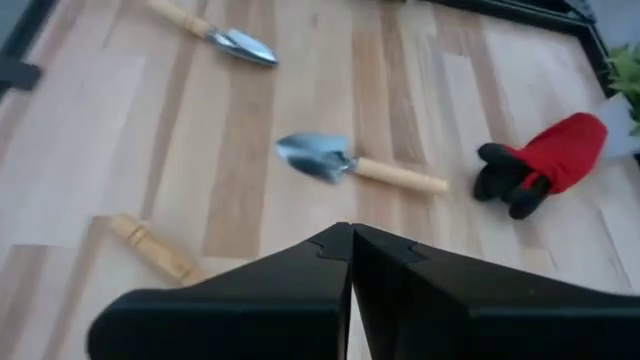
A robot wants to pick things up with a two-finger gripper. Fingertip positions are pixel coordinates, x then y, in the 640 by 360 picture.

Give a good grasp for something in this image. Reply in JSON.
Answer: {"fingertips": [[390, 194], [395, 163]]}

